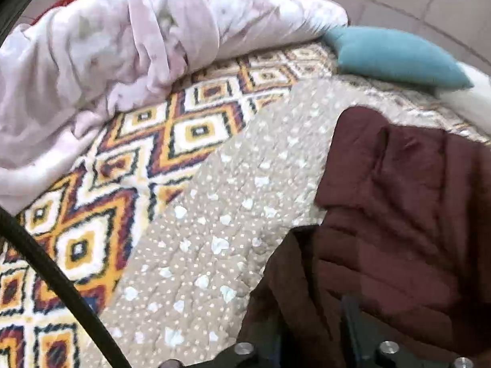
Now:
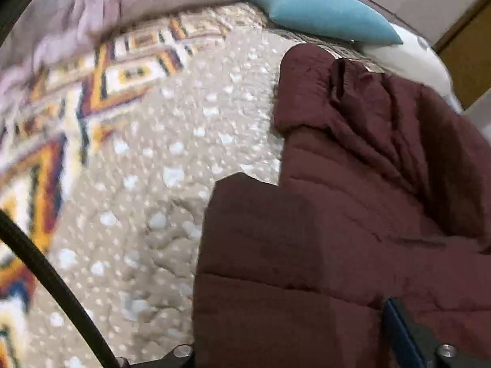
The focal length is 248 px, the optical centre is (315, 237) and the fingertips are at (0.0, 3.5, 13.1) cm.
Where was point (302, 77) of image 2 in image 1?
[348, 148]
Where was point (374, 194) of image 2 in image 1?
[402, 273]
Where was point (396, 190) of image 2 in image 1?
[429, 267]
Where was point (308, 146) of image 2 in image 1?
[341, 226]
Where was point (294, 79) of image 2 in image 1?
[339, 150]
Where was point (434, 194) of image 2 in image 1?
[470, 269]
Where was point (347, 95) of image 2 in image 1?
[384, 172]
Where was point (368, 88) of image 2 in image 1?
[414, 157]
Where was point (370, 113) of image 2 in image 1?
[413, 185]
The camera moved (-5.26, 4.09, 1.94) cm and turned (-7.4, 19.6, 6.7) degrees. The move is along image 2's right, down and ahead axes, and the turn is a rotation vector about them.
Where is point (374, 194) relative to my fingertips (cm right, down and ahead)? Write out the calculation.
In image 1: (402, 273)
Lens distortion: small
Corrected for the turn = (402, 273) rotated by (7.4, -19.6, -6.7) degrees = (315, 234)
Parallax in x = 315 - 374 = -59 px
Pixels from centre = 315 - 315 = 0 px
Depth = (focal length × move right - pixels from centre × move ahead) / parallax = (248 × (-5.26) - 0 × 1.94) / (-59) = (-1304.48 - 0) / (-59) = -1304.48 / (-59) = 22.1 cm
Right of the camera ≈ 5.4 cm
Down from the camera ≈ -3.9 cm
From the fingertips = (right, down, depth) - fingertips = (5.4, -3.9, 22.1) - (0.0, 3.5, 13.1) = (5.4, -7.4, 9.0) cm
Would the fingertips close on that exact spot? no
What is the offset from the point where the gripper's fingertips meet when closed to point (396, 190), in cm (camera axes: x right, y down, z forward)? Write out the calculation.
In image 1: (429, 267)
Lens distortion: too large to triangulate
Depth ≈ 25.1 cm
Right of the camera ≈ 8.6 cm
Down from the camera ≈ -5.0 cm
From the fingertips = (right, down, depth) - fingertips = (8.6, -5.0, 25.1) - (0.0, 3.5, 13.1) = (8.6, -8.5, 12.0) cm
Would the fingertips close on that exact spot? no
